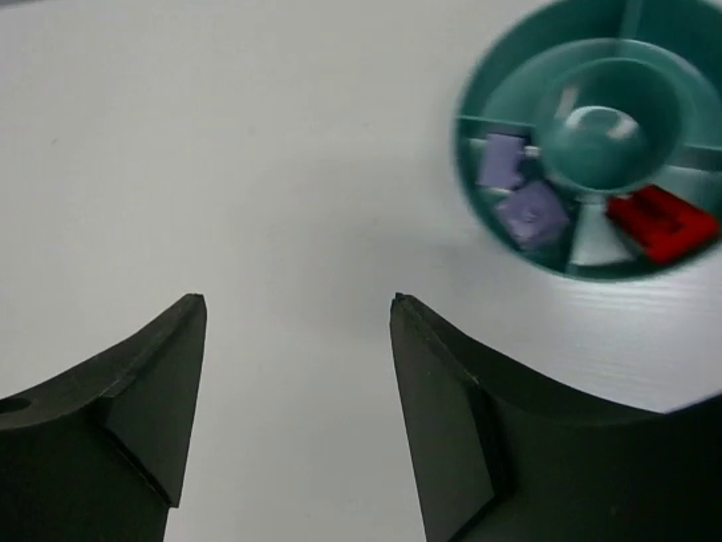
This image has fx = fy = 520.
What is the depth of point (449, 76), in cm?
37.9
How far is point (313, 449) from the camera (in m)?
0.420
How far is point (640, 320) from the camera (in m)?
0.330
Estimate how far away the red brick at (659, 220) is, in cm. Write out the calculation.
Actual span: about 3.3 cm
Opposite edges: (637, 243), (681, 199)
Apparent span = sqrt((681 - 637)^2 + (243 - 199)^2) = 62 px
Distance = focal length * actual span / apparent span = 520 * 3.3 / 62 = 27.7 cm
